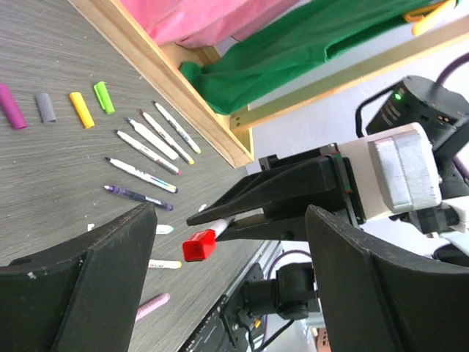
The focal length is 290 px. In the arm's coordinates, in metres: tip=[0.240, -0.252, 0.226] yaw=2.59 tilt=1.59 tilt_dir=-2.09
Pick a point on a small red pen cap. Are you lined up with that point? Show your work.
Small red pen cap: pixel (198, 248)
Going straight down, the gripper lands at: (4, 284)
Gap right in the image ≈ 0.015 m
Gap up in the image ≈ -0.009 m (as if seen from straight overhead; perspective puts the point's pixel above the landing spot)
Image right, in the arm's axes = (cos(yaw), sin(yaw)) = (cos(2.59), sin(2.59)) = (-0.852, 0.524)
Image up, in the arm's axes = (-sin(yaw), cos(yaw)) = (-0.524, -0.852)
Move = gap right × image right + gap up × image up = 0.015 × (-0.852, 0.524) + (-0.009) × (-0.524, -0.852) = (-0.008, 0.016) m
Goal = tip + move = (0.240, -0.252) + (-0.008, 0.016) = (0.232, -0.236) m
Distance to move = √((-0.008)² + 0.016²) = 0.018 m
Lined up (within 0.02 m)? 0.018 < 0.02, so yes
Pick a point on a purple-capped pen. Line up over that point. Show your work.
Purple-capped pen: pixel (114, 190)
Going straight down, the gripper lands at: (4, 284)
Gap right in the image ≈ 0.056 m
Gap up in the image ≈ 0.131 m
Image right, in the arm's axes = (cos(yaw), sin(yaw)) = (cos(2.59), sin(2.59)) = (-0.852, 0.524)
Image up, in the arm's axes = (-sin(yaw), cos(yaw)) = (-0.524, -0.852)
Move = gap right × image right + gap up × image up = 0.056 × (-0.852, 0.524) + 0.131 × (-0.524, -0.852) = (-0.116, -0.082) m
Goal = tip + move = (0.240, -0.252) + (-0.116, -0.082) = (0.124, -0.334) m
Distance to move = √((-0.116)² + (-0.082)²) = 0.142 m
Lined up to begin with (within 0.02 m)? 0.142 ≥ 0.02, so no
